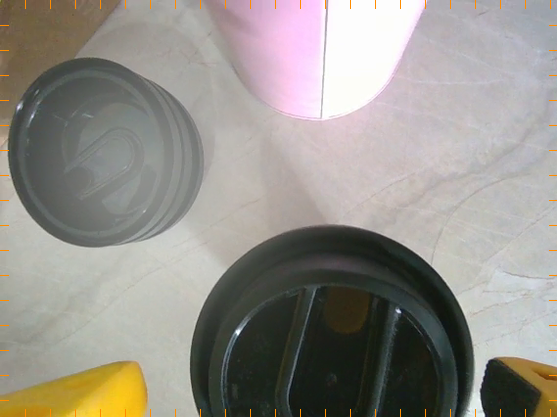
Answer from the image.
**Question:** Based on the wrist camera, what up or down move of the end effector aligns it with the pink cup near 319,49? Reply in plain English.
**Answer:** Aligning the fingers with the pink cup near 319,49, as seen in the wrist camera, takes a vertical move of 72 mm up.

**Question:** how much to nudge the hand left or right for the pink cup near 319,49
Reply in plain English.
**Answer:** To be in line with the pink cup near 319,49, the fingertips should slide 2 mm right.

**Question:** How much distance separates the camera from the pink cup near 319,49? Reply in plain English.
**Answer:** The depth of the pink cup near 319,49 is 136 mm.

